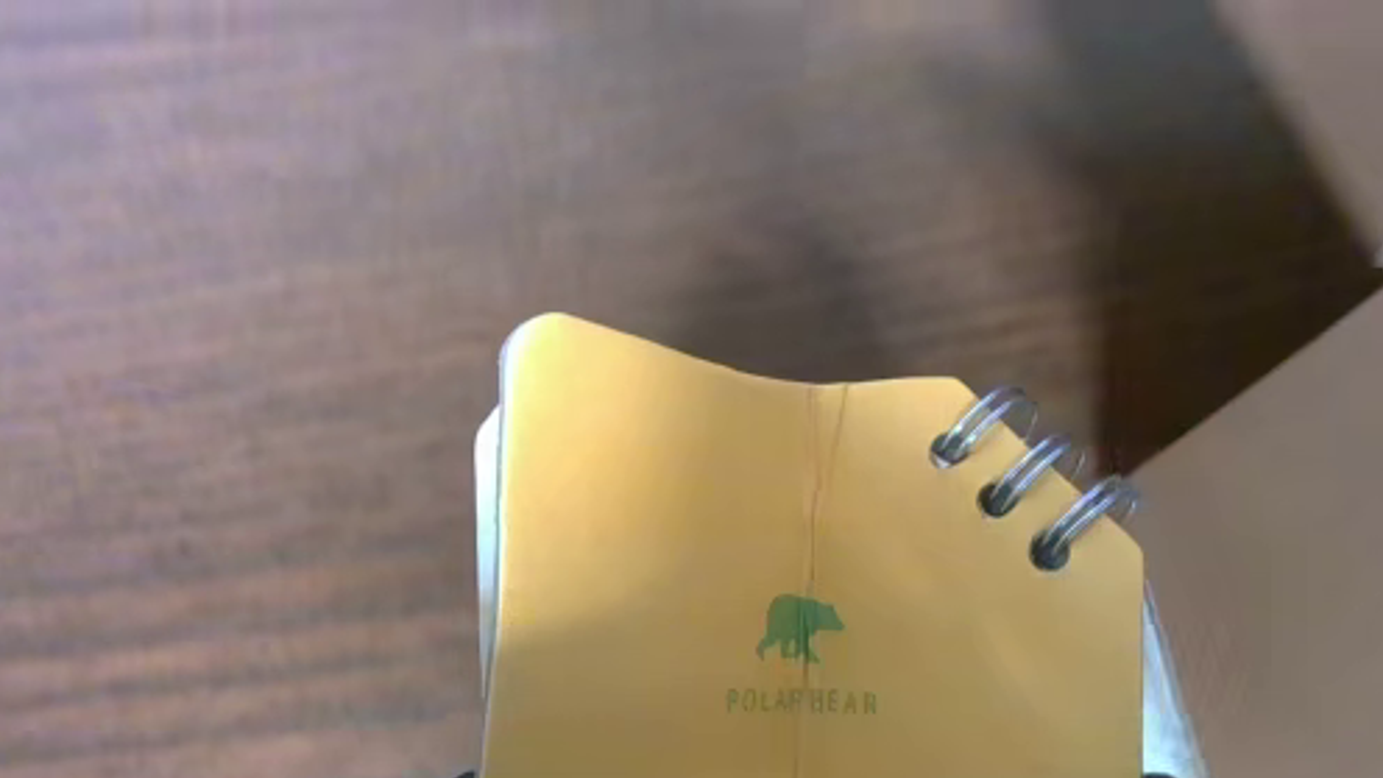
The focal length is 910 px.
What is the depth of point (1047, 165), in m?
0.21
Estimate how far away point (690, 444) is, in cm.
8.8
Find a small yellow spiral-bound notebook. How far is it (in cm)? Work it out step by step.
Location: (804, 670)
Edges: (486, 659), (1138, 663)
Size in the image = sqrt((1138 - 486)^2 + (663 - 659)^2) = 652 px
Actual size: about 6.1 cm
Depth = focal length * actual size / size in the image = 910 * 6.1 / 652 = 8.5 cm
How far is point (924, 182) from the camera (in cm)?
20.4
